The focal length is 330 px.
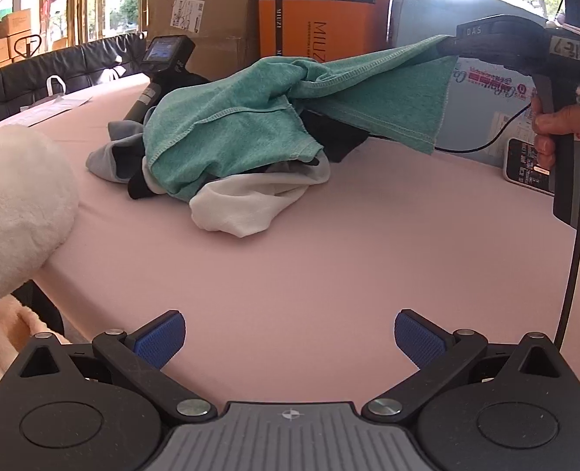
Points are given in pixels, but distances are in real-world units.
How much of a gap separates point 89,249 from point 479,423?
289 mm

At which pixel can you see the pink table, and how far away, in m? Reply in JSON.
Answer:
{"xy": [321, 258], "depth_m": 0.256}

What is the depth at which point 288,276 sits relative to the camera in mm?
238

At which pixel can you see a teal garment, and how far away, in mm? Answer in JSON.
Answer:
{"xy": [229, 132], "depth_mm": 285}

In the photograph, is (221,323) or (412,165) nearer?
(221,323)

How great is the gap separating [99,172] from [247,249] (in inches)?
8.78

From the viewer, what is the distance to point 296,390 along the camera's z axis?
0.543 feet

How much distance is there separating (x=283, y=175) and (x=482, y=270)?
20.6 cm

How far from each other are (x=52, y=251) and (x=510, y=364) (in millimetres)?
314

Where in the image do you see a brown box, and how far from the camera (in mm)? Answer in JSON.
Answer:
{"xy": [203, 27], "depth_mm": 559}

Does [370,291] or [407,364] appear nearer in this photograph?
[407,364]

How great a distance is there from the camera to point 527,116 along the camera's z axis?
396mm

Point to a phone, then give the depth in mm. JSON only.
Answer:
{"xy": [528, 167], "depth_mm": 413}

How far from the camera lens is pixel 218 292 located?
22.1 centimetres

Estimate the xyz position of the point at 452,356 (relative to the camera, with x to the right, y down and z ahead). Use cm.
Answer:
(4.6, 3.4, 8.0)

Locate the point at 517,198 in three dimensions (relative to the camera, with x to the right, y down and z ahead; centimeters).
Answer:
(32.8, -5.4, 38.3)

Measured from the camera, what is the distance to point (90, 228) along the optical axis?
0.268 m

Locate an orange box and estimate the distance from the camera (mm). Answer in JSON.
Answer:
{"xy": [321, 10], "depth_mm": 422}

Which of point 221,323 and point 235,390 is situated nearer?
point 235,390

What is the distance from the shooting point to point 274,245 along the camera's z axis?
0.870 ft

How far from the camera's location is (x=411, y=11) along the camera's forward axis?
0.368 meters

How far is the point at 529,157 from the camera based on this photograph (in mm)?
411
